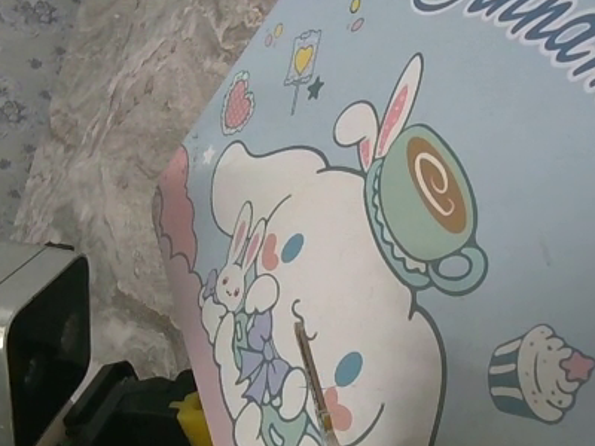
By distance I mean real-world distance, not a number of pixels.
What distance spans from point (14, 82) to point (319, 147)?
0.622 m

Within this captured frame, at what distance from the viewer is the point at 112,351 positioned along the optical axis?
0.360 meters

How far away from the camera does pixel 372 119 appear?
12.6cm

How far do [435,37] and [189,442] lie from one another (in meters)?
0.138

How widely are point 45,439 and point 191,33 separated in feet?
0.968

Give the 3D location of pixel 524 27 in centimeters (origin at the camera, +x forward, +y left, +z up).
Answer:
(10.3, -4.0, 3.5)

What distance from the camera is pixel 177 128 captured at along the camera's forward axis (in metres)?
0.378

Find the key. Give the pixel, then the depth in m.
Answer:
[314, 388], 0.111 m

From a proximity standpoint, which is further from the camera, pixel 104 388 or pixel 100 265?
pixel 100 265

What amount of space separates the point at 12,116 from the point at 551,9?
2.185 ft

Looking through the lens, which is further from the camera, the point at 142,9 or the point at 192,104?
the point at 142,9

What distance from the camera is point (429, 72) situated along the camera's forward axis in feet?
0.385

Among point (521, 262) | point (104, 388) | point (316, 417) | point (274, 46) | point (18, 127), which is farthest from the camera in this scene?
point (18, 127)

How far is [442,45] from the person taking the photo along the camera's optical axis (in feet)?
0.383

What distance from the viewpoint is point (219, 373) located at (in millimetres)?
143

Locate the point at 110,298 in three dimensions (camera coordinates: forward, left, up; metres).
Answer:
(0.383, 0.120, -0.049)

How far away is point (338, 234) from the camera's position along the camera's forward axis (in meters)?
0.125

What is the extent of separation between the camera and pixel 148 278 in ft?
1.151
